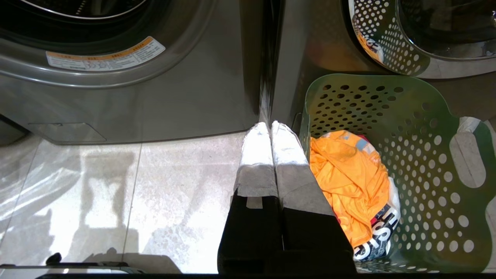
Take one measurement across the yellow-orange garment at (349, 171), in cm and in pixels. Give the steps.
Physical size ≈ 24.0 cm
Edge pixels: (329, 132), (373, 216)
Size in the image = √((373 - 329)² + (216 - 132)²) = 95 px
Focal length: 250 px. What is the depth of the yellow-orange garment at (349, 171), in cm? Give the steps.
Depth = focal length × physical size / size in the image = 250 × 24.0 / 95 = 63.2 cm
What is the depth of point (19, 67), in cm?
50.7
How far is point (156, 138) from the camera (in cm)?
78.1
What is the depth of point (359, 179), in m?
0.610
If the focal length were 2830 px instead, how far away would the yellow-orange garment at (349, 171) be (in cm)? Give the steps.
Depth = focal length × physical size / size in the image = 2830 × 24.0 / 95 = 714.9 cm
